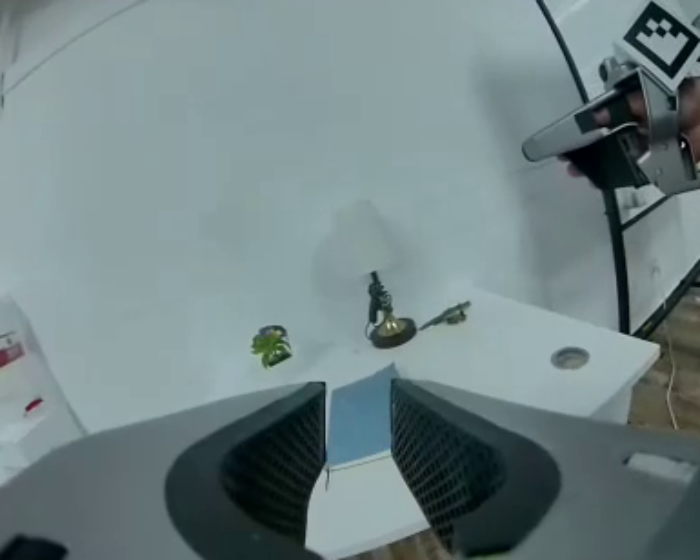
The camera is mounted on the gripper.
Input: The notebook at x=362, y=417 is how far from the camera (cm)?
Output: 53.5 cm.
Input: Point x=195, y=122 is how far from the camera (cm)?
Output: 73.4 cm.
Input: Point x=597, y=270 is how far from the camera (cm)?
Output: 97.8 cm.
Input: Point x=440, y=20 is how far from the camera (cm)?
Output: 75.8 cm.
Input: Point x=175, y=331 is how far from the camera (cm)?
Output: 81.9 cm.
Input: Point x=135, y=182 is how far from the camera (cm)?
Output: 73.8 cm.
